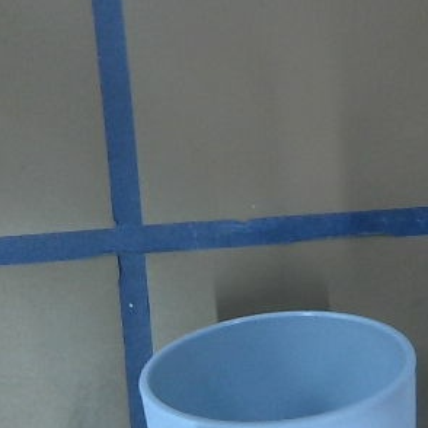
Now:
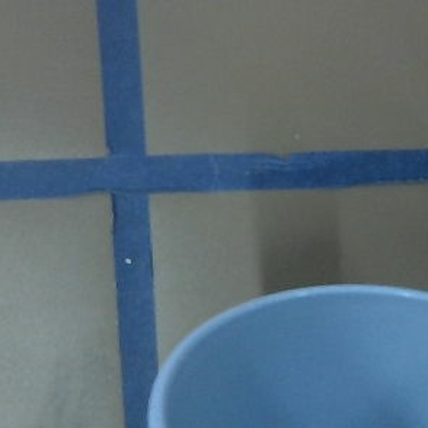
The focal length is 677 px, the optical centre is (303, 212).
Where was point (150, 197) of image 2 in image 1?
[146, 256]
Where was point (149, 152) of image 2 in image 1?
[144, 222]
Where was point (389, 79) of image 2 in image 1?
[319, 162]
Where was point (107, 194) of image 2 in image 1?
[114, 255]
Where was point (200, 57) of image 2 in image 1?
[180, 152]
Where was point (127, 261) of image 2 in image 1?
[130, 305]
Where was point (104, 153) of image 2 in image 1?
[111, 225]
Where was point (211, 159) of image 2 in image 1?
[191, 226]
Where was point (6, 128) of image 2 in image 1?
[39, 210]
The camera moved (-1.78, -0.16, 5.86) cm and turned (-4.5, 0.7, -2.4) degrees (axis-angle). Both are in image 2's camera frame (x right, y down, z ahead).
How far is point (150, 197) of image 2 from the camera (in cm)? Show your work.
In image 1: (146, 256)
Lens distortion: small
Without the rotation = (146, 256) rotated by (4.5, -0.7, 2.4) degrees = (137, 196)
Disparity in x = 137 - 150 = -13 px
Pixels from centre = 137 - 303 = -166 px
Depth = (focal length * move right - pixels from centre * move ahead) / disparity = (677 * (-1.78) - (-166) * 5.86) / (-13) = (-1205.06 - (-972.76)) / (-13) = -232.3 / (-13) = 17.9 cm
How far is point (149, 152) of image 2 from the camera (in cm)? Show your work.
In image 1: (144, 222)
Lens distortion: small
Without the rotation = (144, 222) rotated by (4.5, -0.7, 2.4) degrees = (136, 162)
Disparity in x = 136 - 149 = -13 px
Pixels from centre = 136 - 303 = -167 px
Depth = (focal length * move right - pixels from centre * move ahead) / disparity = (677 * (-1.78) - (-167) * 5.86) / (-13) = (-1205.06 - (-978.62)) / (-13) = -226.44 / (-13) = 17.4 cm
